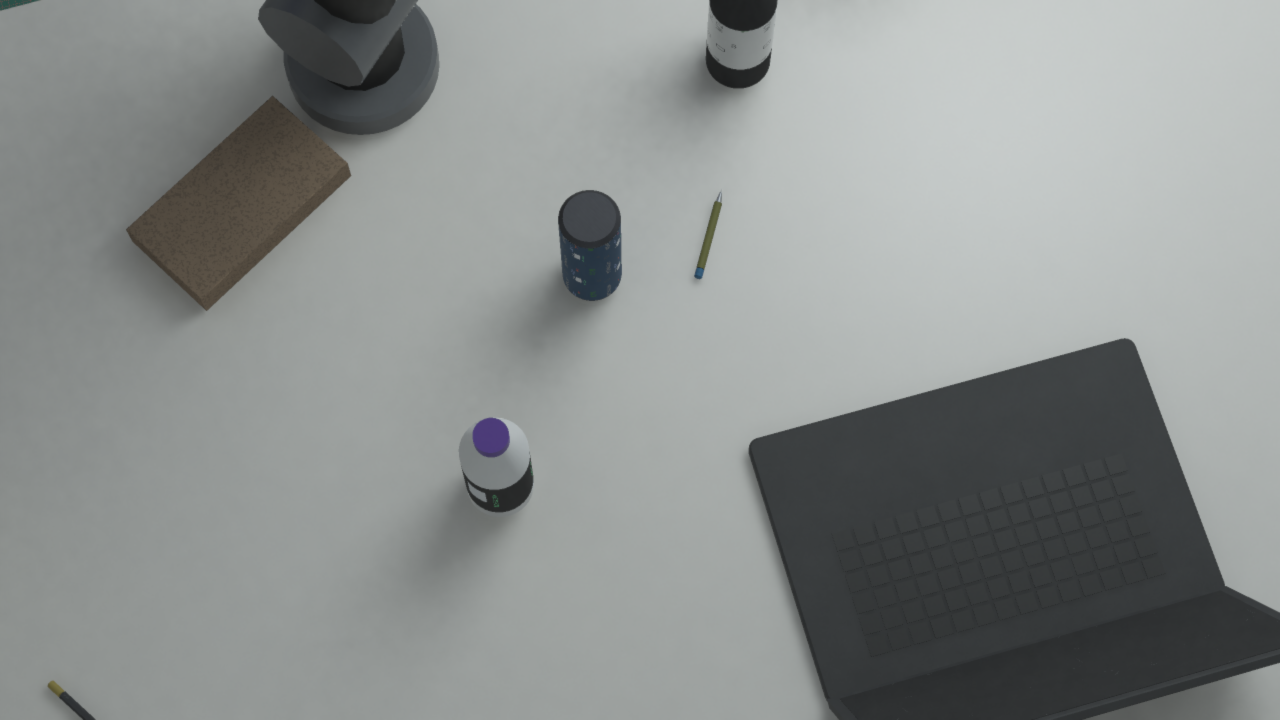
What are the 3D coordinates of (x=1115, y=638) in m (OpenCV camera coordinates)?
(0.389, 0.228, 1.918)

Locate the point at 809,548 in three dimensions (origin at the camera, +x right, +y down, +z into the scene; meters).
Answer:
(0.145, 0.161, 2.001)

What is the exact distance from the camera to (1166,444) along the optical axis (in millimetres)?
2032

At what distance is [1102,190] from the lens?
212.3cm

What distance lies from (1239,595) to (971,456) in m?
0.25

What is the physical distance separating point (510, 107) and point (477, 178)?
0.08m

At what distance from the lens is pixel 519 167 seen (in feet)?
6.99

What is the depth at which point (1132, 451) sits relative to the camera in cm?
203.0

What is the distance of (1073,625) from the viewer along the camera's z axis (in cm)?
197.9

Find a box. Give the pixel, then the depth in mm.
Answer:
(239, 202), 2085 mm

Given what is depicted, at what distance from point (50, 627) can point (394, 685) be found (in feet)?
0.98

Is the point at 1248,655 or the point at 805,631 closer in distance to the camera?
the point at 1248,655

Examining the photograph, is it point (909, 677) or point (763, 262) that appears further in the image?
point (763, 262)

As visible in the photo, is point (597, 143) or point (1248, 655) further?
point (597, 143)

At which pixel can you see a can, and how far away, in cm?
(590, 244), 196.3 cm

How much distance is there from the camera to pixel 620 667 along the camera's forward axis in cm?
197.9

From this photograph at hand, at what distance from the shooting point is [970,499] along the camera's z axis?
2015 mm

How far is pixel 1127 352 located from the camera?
2.06 meters

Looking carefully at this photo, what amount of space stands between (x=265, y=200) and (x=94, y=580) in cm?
36.6
